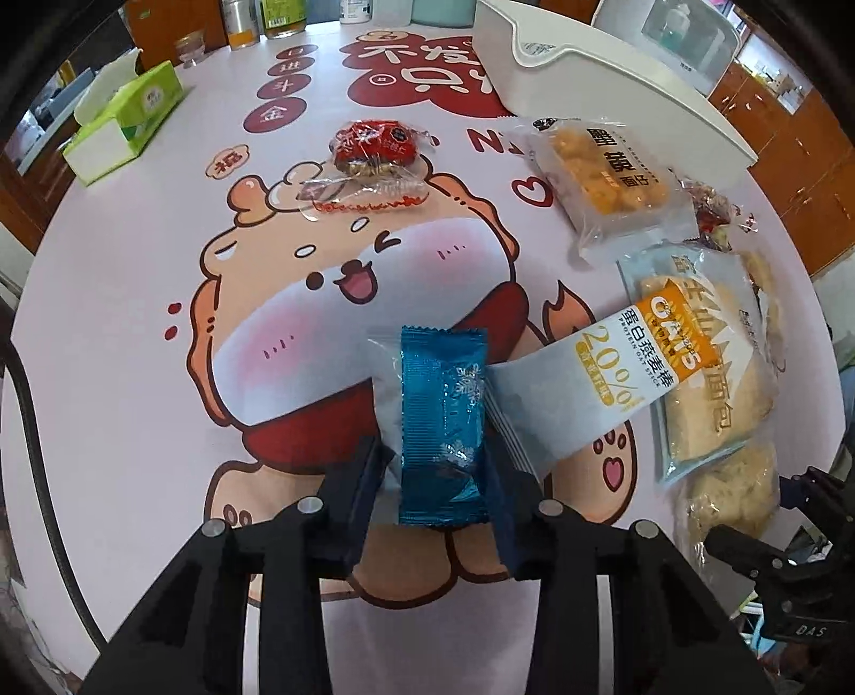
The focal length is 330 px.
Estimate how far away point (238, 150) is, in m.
0.17
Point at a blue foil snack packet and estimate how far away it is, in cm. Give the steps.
Pixel: (443, 422)
Endpoints: (401, 427), (483, 427)
Apparent span = 483 - 401 = 82 px
Physical span ~ 2.8 cm
Depth = focal length * physical span / apparent span = 330 * 2.8 / 82 = 11.3 cm
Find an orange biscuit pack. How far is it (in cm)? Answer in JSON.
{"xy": [614, 181], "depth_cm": 13.8}
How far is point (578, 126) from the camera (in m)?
0.15
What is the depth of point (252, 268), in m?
0.14
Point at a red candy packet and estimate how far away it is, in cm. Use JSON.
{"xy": [369, 155], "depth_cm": 14.5}
